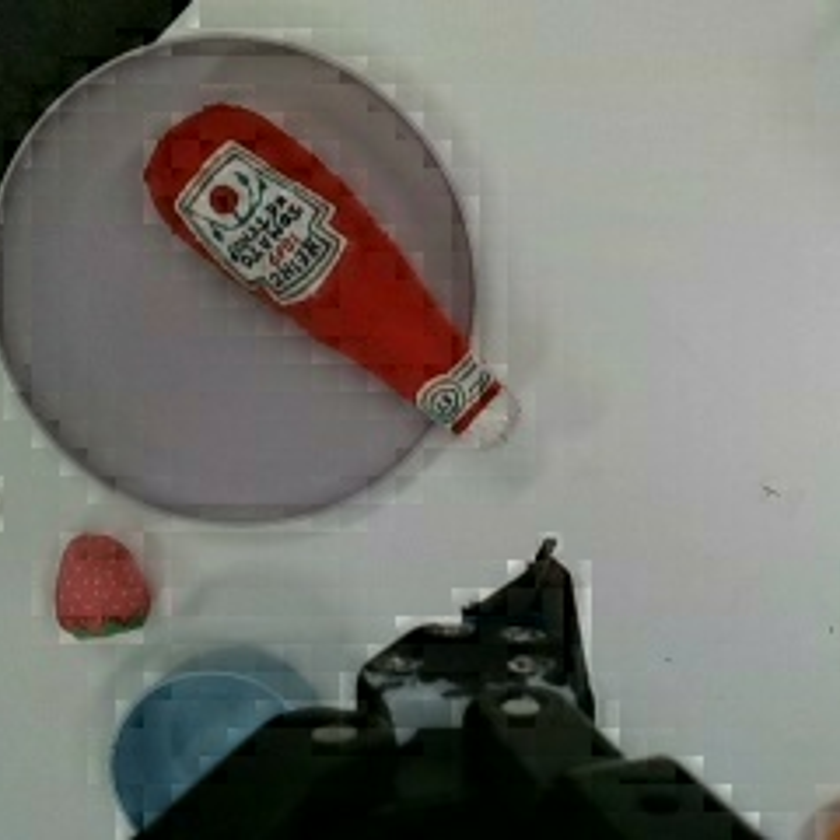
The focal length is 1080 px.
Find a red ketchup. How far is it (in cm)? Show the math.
Pixel: (253, 201)
Opposite edges: (165, 135), (506, 391)
Apparent size = √((506 − 165)² + (391 − 135)²) = 426 px
Real size ≈ 21.2 cm
Distance from the camera = focal length × real size ÷ apparent size = 1080 × 21.2 ÷ 426 = 53.7 cm
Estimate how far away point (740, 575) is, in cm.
57.7
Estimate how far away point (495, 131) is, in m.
0.579
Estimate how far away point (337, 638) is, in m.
0.576
